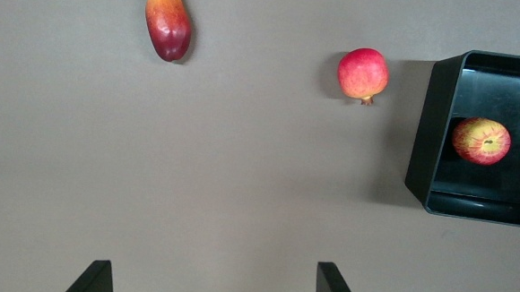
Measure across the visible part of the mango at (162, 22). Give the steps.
Physical size: about 6.5 cm
Edge pixels: (148, 27), (188, 15)
Size in pixels = sqrt((188 - 148)^2 + (27 - 15)^2) = 42 px
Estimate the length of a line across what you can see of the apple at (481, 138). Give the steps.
Physical size: about 6.9 cm
Edge pixels: (473, 162), (488, 119)
Size in pixels = sqrt((488 - 473)^2 + (162 - 119)^2) = 46 px
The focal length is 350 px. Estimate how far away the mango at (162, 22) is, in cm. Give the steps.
Distance = focal length * physical size / size in pixels = 350 * 6.5 / 42 = 54.2 cm
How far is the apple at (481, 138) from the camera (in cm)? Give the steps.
Distance = focal length * physical size / size in pixels = 350 * 6.9 / 46 = 52.5 cm
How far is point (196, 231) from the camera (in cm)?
66.2
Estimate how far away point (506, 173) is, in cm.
59.4
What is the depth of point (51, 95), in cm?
62.7
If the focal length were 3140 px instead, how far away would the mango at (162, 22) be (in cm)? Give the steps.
Distance = focal length * physical size / size in pixels = 3140 * 6.5 / 42 = 486.0 cm
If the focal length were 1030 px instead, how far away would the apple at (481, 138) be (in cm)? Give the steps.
Distance = focal length * physical size / size in pixels = 1030 * 6.9 / 46 = 154.5 cm
